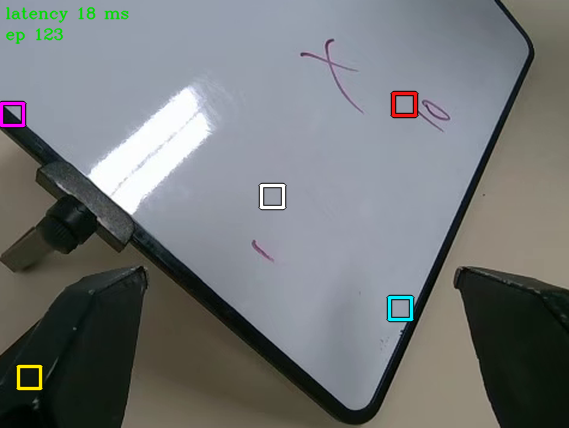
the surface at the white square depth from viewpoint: 17.5 centimetres
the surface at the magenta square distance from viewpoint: 13.8 centimetres
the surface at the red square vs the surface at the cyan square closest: The surface at the cyan square
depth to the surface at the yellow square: 5.9 centimetres
